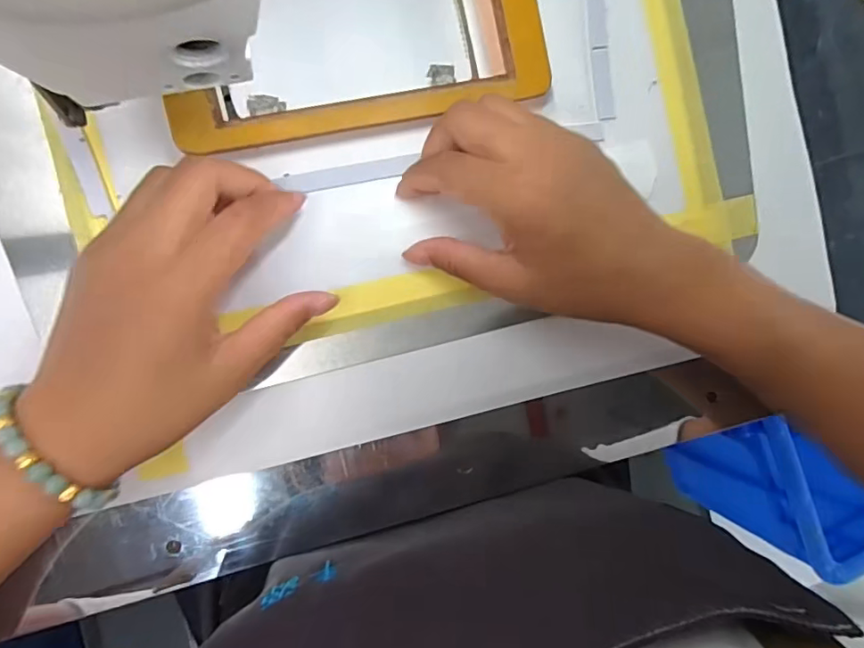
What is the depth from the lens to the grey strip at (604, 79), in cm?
31.6
